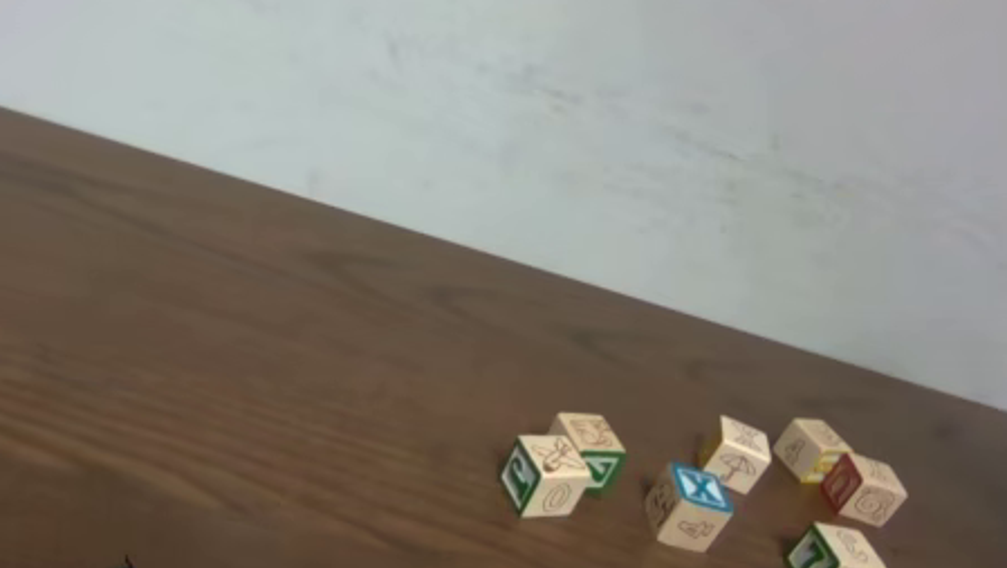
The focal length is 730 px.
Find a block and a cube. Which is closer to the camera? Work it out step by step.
Block: pixel (835, 562), depth ~ 36.4 cm
Cube: pixel (734, 454), depth ~ 42.2 cm
Compare the depths: 36.4 < 42.2
Closer to the camera: block
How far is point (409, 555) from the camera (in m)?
0.320
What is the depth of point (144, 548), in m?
0.281
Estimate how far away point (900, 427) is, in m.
0.589
